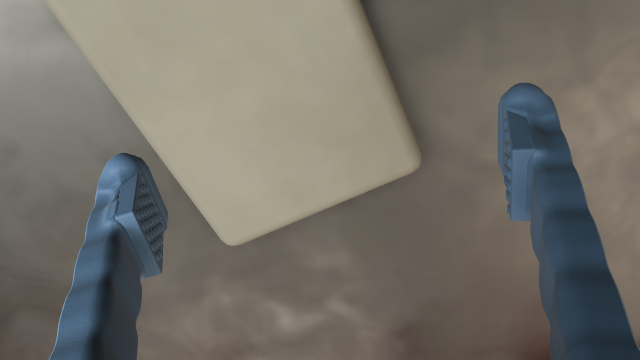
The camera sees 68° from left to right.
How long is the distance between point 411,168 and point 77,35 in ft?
0.717

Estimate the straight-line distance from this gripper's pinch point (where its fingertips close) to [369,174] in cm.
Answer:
14.9

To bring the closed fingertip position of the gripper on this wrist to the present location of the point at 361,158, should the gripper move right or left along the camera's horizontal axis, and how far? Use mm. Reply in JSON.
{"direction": "right", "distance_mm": 27}

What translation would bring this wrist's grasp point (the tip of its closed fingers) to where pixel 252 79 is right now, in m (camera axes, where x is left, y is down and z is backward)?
(0.041, -0.052, -0.108)

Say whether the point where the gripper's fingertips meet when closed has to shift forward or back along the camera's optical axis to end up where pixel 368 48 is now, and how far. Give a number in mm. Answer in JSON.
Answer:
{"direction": "forward", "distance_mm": 103}

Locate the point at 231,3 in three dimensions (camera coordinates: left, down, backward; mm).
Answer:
(49, -97, -262)

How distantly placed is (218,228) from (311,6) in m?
0.166

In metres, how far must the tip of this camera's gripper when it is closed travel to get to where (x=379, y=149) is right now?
0.142

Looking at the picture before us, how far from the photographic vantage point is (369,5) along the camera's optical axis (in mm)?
290

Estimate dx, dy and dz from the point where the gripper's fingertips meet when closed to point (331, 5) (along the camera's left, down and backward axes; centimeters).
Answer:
(-0.6, -8.9, -8.9)

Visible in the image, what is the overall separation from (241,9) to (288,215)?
0.463ft

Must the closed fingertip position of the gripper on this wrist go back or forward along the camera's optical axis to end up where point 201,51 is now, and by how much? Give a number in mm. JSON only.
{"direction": "forward", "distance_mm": 98}

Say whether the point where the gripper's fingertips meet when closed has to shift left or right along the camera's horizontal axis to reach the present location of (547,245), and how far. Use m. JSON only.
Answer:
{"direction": "right", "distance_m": 0.048}

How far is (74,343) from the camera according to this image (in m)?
0.102

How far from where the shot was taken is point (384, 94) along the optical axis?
29.5cm

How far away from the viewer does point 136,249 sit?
148mm

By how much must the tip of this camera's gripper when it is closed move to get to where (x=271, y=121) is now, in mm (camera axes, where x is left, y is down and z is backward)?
(31, -28, -122)

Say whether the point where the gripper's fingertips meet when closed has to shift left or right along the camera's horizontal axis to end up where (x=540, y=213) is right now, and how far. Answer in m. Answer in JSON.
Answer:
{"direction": "right", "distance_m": 0.053}

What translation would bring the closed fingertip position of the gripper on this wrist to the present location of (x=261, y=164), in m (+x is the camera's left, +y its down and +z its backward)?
(0.039, -0.002, -0.138)

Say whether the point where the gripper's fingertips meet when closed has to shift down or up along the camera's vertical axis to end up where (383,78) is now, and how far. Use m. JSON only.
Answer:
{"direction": "up", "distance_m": 0.053}
